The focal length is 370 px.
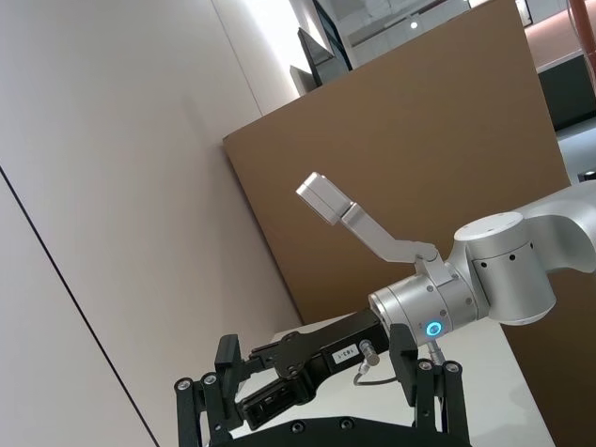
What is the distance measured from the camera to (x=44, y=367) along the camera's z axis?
0.438 metres

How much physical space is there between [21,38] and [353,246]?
0.736 meters

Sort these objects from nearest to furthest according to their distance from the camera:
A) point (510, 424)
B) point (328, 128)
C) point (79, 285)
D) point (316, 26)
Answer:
1. point (510, 424)
2. point (79, 285)
3. point (328, 128)
4. point (316, 26)

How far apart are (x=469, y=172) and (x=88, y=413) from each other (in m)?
0.784

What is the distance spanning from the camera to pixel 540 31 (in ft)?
8.873

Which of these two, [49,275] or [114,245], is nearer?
[49,275]

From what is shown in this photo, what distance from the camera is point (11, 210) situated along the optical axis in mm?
465

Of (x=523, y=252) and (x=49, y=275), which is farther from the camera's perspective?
(x=49, y=275)

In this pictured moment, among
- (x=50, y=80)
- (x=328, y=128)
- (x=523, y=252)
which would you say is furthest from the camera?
(x=328, y=128)

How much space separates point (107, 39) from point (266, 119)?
0.362 meters

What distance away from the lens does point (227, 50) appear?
4.132 feet

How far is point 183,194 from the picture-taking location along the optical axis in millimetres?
783

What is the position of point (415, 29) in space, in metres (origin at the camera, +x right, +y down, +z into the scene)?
(1.065, -1.755, 3.298)

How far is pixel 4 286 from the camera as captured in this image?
43.0 centimetres

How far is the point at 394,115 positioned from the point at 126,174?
553mm

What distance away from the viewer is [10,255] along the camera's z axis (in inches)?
17.60

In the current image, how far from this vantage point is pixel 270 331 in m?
0.917

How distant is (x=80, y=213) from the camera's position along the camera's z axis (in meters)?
0.550

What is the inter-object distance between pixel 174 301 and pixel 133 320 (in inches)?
3.73

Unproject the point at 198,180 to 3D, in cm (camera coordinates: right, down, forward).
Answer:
(-22.8, -9.8, 85.0)

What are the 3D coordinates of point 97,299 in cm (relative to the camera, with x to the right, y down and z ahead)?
(-28.8, 10.8, 52.9)

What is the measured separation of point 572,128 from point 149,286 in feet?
9.170
